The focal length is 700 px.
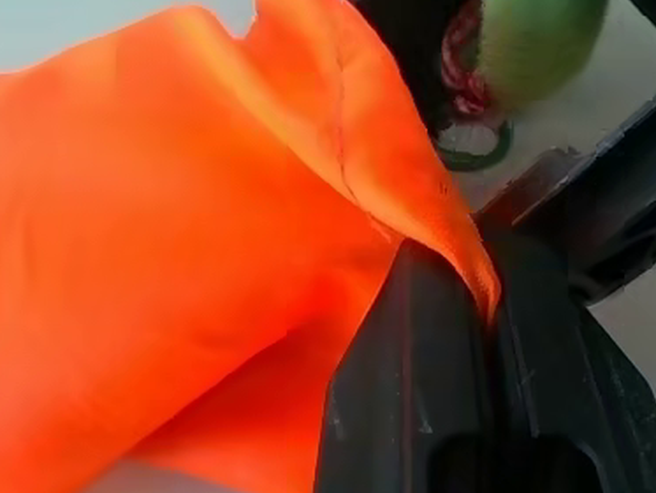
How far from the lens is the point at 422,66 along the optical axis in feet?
0.458

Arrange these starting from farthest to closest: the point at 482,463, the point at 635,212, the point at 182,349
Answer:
1. the point at 182,349
2. the point at 635,212
3. the point at 482,463

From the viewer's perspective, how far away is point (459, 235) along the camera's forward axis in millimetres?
80

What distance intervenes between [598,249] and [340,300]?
4.5cm

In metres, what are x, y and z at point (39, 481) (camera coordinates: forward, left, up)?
(0.136, 0.052, -0.043)

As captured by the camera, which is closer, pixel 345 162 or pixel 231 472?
pixel 345 162

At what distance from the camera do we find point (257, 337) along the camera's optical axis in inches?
4.94

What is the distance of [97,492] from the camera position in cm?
13.8

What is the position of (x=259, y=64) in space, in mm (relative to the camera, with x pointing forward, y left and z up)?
(131, 13, 35)

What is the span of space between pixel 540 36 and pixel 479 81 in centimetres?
2.1

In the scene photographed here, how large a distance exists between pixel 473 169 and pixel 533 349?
0.092 m

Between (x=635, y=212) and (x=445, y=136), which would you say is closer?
(x=635, y=212)

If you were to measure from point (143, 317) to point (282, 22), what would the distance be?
2.35 inches

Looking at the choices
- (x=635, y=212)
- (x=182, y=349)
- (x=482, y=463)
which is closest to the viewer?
(x=482, y=463)

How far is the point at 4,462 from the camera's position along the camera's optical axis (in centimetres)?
13.3

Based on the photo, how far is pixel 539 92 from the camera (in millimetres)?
126

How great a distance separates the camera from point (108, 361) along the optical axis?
0.417 feet

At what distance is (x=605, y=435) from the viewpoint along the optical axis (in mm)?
60

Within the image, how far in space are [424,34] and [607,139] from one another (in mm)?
52

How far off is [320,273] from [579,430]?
0.222 ft

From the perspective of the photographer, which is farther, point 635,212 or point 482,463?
point 635,212

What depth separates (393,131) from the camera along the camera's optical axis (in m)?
0.098

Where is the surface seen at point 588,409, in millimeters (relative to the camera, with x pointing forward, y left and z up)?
(62, -23, -15)
